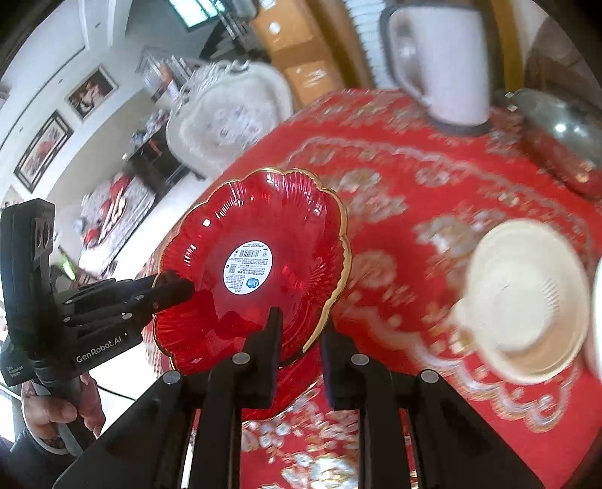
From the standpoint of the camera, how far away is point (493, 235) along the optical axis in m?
0.15

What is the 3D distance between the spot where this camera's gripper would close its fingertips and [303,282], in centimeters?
2.4

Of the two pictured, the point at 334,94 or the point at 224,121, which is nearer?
the point at 334,94

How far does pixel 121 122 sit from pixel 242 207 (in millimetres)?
4073

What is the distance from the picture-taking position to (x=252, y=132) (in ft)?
2.54

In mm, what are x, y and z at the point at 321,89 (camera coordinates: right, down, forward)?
(113, -827, 942)

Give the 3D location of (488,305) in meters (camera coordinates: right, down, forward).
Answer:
(0.179, 0.048, 0.161)

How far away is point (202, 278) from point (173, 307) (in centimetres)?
3.7

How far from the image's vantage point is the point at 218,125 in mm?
717

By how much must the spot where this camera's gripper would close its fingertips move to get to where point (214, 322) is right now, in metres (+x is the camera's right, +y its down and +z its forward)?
(-0.066, 0.015, 0.036)

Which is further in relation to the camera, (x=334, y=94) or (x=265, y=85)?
(x=265, y=85)

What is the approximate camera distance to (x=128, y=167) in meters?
2.63

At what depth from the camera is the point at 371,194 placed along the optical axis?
0.970ft

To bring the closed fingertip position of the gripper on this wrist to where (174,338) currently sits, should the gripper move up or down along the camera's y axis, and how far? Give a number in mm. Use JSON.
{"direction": "down", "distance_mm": 26}

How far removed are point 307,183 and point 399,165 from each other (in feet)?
0.74

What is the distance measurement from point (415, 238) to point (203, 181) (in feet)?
8.71

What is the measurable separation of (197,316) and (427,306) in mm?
203

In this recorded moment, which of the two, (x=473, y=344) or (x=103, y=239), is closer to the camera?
(x=473, y=344)

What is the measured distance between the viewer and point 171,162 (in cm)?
271.7

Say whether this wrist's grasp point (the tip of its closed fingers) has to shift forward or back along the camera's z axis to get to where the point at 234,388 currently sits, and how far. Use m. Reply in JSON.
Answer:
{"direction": "back", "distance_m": 0.066}

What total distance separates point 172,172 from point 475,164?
3425 millimetres

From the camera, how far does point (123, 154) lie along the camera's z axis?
263.6cm

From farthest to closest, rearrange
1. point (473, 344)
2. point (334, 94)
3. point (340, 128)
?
point (334, 94), point (340, 128), point (473, 344)

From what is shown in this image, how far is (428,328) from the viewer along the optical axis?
18.1 cm

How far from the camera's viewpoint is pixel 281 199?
0.563ft

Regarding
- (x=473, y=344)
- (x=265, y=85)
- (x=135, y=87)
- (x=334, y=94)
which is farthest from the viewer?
(x=135, y=87)

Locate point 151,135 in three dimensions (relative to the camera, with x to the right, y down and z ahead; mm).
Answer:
(-2017, -1641, 2388)
